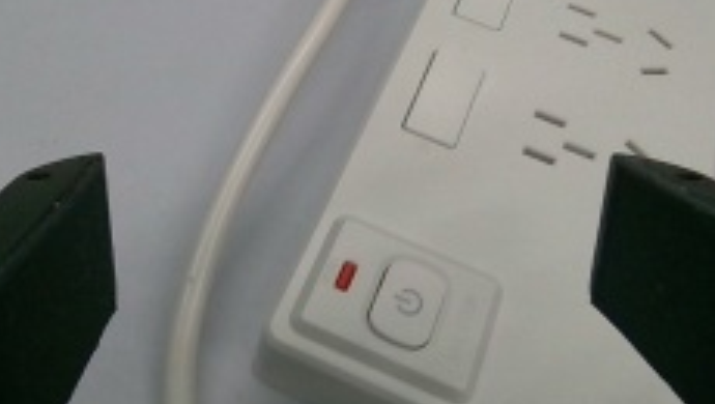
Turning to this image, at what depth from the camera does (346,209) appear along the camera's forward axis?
152mm

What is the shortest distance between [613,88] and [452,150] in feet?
0.172

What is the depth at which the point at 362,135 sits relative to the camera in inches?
6.40

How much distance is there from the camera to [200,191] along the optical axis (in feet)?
0.579

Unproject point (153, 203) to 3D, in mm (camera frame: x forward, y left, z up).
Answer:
(172, 53, 0)

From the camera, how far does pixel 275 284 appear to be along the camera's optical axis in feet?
0.549

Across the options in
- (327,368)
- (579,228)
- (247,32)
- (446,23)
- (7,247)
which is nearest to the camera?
(7,247)

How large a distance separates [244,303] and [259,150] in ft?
0.123

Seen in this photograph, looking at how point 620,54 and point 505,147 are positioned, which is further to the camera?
point 620,54

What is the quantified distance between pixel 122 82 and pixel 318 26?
0.194ft

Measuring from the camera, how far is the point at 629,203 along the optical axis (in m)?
0.097

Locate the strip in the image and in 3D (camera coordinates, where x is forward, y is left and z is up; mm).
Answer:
[539, 128], at (172, -45, 18)

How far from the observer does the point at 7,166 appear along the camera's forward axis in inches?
6.70

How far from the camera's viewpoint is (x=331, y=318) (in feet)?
0.446

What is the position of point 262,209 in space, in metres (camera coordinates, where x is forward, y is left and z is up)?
(0.177, 0.025, -0.002)

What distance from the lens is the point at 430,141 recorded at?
6.50 inches

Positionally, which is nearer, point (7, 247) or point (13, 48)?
point (7, 247)

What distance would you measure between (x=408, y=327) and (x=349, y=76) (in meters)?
0.094
